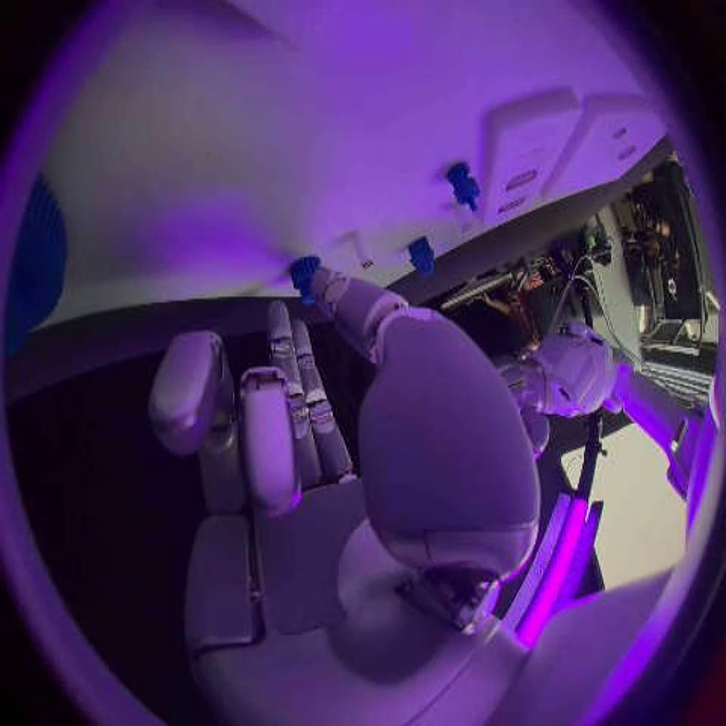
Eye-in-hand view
please estimate depth for point column 365, row 241
Use millimeters. No need to be exact. Number only.
135
please estimate depth for point column 371, row 276
Use millimeters. No need to be exact. Number only.
207
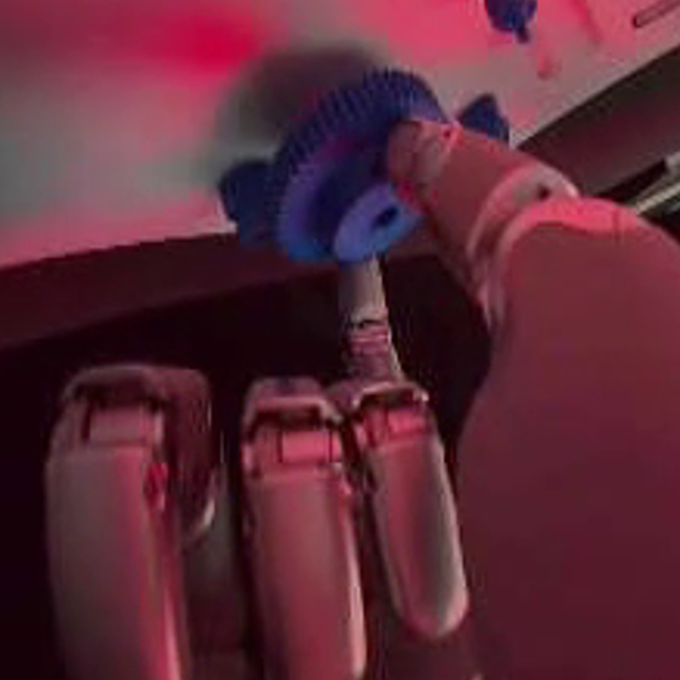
please estimate depth for point column 178, row 10
Use millimeters. No need to be exact. Number only.
83
please estimate depth for point column 206, row 209
Use millimeters. No need to be exact. Number only.
172
